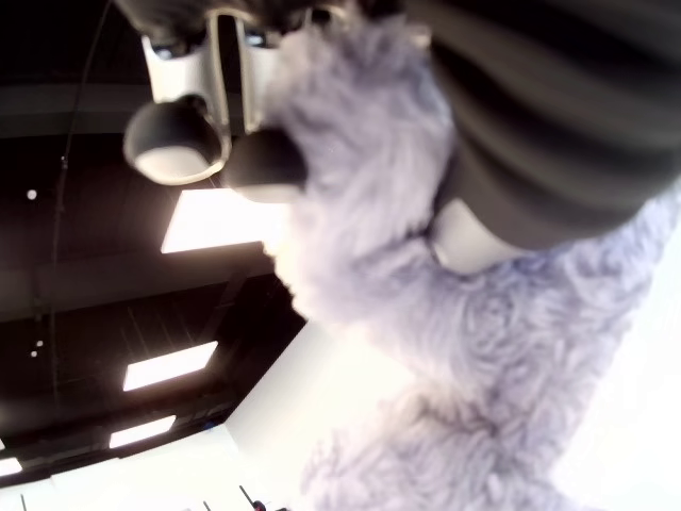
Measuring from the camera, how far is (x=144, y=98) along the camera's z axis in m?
2.610

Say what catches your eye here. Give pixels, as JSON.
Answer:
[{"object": "fur", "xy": [351, 181]}]
